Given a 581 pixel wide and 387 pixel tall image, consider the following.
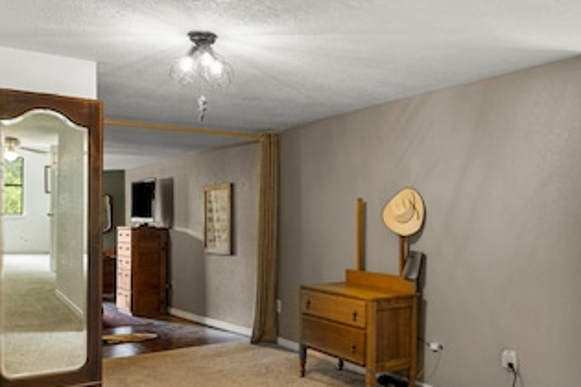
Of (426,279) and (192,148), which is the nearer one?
(426,279)

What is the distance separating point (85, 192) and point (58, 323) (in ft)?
2.23

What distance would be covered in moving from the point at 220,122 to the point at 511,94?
9.52 ft

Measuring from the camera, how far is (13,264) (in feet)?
10.3

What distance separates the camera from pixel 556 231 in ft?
11.2

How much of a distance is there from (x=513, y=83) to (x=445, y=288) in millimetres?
1446

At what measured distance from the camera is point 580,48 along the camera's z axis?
3.19m

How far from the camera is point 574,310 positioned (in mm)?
3287

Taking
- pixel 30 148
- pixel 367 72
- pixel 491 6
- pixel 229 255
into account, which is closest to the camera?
pixel 491 6

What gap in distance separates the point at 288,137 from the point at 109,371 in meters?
2.65

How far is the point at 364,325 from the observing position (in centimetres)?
417

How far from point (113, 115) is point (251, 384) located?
8.76 ft

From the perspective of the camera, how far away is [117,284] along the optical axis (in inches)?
347

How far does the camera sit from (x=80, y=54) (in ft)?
11.9

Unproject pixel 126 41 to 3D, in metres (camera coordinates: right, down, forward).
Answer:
(-0.82, -0.77, 3.34)

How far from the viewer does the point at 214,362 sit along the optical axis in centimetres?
539

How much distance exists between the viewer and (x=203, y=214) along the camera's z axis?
25.0 ft

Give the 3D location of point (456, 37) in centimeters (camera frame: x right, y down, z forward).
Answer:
(84, -78, 309)

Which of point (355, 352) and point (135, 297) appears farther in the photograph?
point (135, 297)

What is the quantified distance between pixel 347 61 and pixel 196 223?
15.0ft

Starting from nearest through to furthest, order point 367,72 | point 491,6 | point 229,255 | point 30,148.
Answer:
point 491,6
point 30,148
point 367,72
point 229,255

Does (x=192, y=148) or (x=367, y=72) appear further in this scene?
(x=192, y=148)

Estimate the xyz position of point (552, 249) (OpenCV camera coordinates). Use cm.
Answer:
(153, 33, 344)
